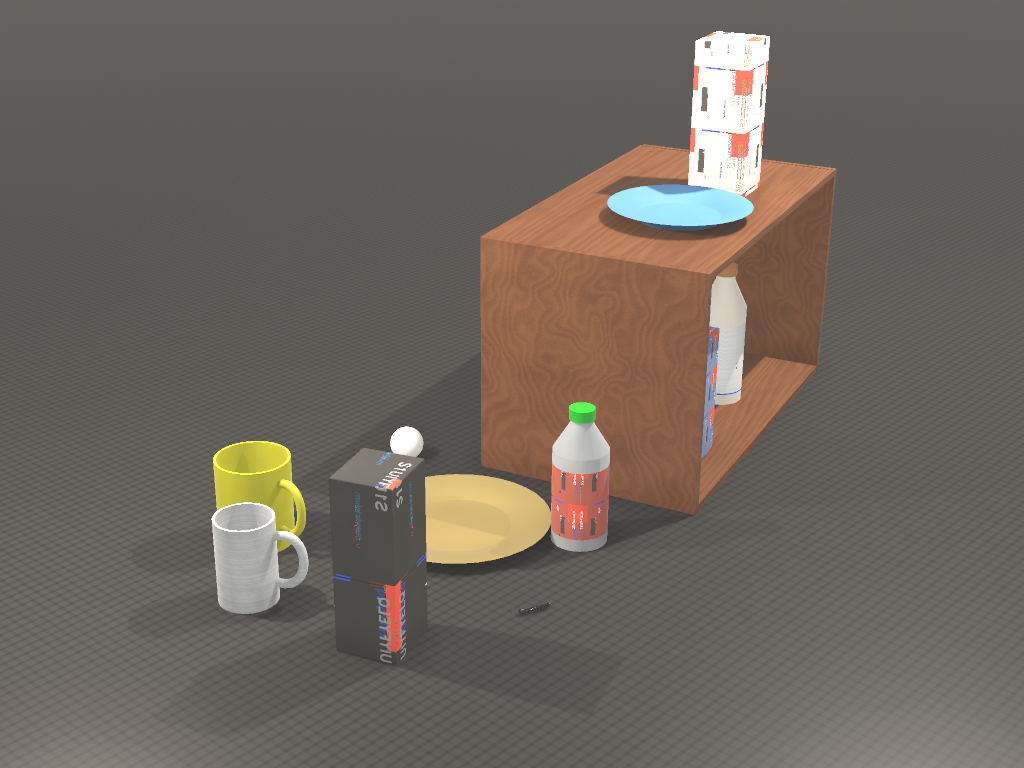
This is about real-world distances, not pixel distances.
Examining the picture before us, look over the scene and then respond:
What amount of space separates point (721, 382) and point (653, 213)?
0.302 metres

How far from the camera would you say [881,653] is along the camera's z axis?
1.563m

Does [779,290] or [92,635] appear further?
[779,290]

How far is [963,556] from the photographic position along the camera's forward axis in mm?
1750

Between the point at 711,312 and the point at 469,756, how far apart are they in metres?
0.861

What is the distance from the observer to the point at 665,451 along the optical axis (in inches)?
71.90

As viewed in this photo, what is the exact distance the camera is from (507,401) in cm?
190.5

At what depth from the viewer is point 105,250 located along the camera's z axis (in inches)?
108.78

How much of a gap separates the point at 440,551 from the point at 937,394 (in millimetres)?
838

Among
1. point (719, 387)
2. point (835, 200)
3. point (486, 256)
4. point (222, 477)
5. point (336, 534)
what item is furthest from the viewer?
point (835, 200)

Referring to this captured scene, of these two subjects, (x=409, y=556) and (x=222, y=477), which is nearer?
(x=409, y=556)

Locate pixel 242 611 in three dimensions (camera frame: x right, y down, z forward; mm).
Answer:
(-287, 242, 1625)

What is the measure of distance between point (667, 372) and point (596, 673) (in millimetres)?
411

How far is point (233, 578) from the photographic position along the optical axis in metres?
1.611

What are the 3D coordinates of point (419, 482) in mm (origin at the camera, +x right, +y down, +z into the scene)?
(-92, 98, 1521)

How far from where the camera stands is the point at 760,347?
228.3cm

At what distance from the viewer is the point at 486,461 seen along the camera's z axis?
1953 mm

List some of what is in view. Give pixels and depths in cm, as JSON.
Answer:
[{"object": "plate", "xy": [480, 518], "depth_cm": 181.9}, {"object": "bottle", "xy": [730, 334], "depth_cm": 207.9}]
